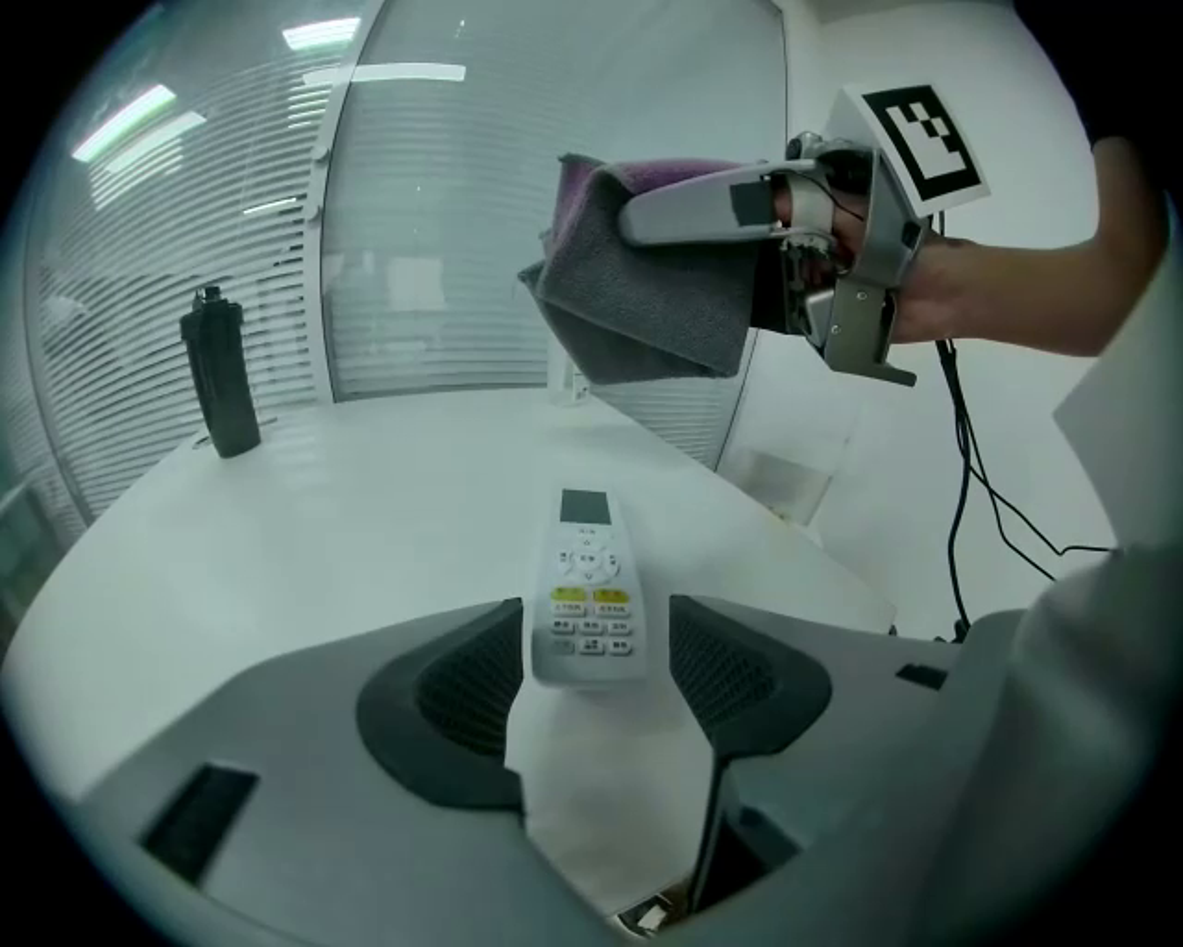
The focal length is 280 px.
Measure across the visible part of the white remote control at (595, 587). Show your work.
Real span ≈ 4.6 cm
Opposite edges: (538, 587), (640, 587)
Span in pixels = 640 − 538 = 102 px
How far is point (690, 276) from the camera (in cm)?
13.0
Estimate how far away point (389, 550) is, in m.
0.149
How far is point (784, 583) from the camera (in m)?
0.159
